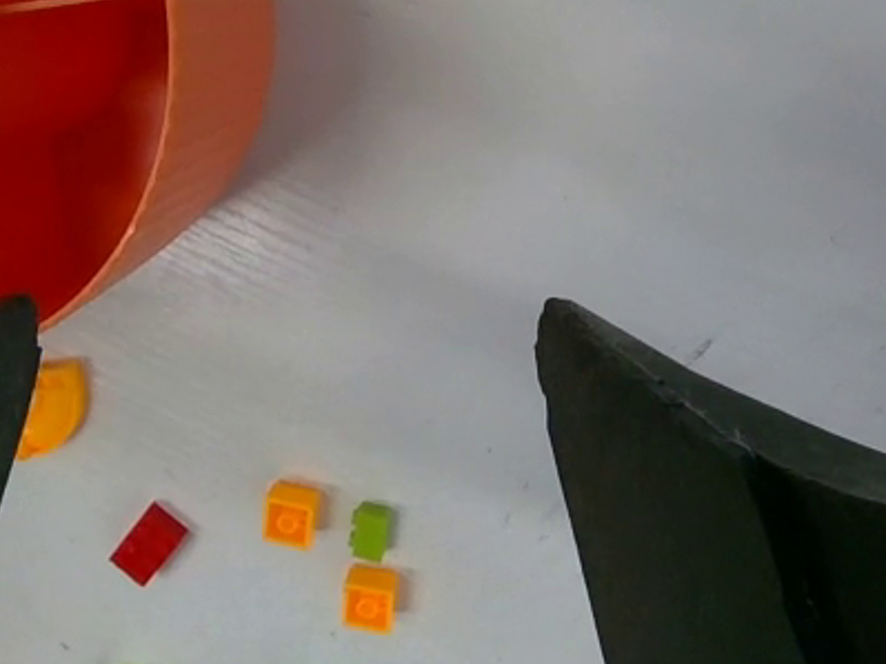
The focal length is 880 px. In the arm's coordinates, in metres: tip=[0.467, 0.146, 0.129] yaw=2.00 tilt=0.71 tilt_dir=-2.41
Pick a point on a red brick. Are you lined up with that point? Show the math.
Red brick: pixel (147, 542)
Spot straight below the gripper: (396, 198)
Offset right in the image ≈ -0.081 m
Offset up in the image ≈ -0.122 m
Image right, in the arm's axes = (cos(yaw), sin(yaw)) = (cos(2.00), sin(2.00)) = (-0.416, 0.909)
Image up, in the arm's axes = (-sin(yaw), cos(yaw)) = (-0.909, -0.416)
Move = offset right × image right + offset up × image up = -0.081 × (-0.416, 0.909) + (-0.122) × (-0.909, -0.416) = (0.145, -0.023) m
Target = tip + move = (0.467, 0.146) + (0.145, -0.023) = (0.612, 0.123) m
Length of the move = √(0.145² + (-0.023)²) = 0.147 m
Lined up (within 0.02 m)? 0.147 ≥ 0.02, so no
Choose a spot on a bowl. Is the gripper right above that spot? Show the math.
Bowl: pixel (189, 14)
Spot straight below the gripper: (396, 198)
Offset right in the image ≈ -0.025 m
Offset up in the image ≈ 0.051 m
Image right, in the arm's axes = (cos(yaw), sin(yaw)) = (cos(2.00), sin(2.00)) = (-0.416, 0.909)
Image up, in the arm's axes = (-sin(yaw), cos(yaw)) = (-0.909, -0.416)
Move = offset right × image right + offset up × image up = -0.025 × (-0.416, 0.909) + 0.051 × (-0.909, -0.416) = (-0.036, -0.044) m
Target = tip + move = (0.467, 0.146) + (-0.036, -0.044) = (0.431, 0.102) m
Length of the move = √((-0.036)² + (-0.044)²) = 0.057 m
Lined up (within 0.02 m)? 0.057 ≥ 0.02, so no
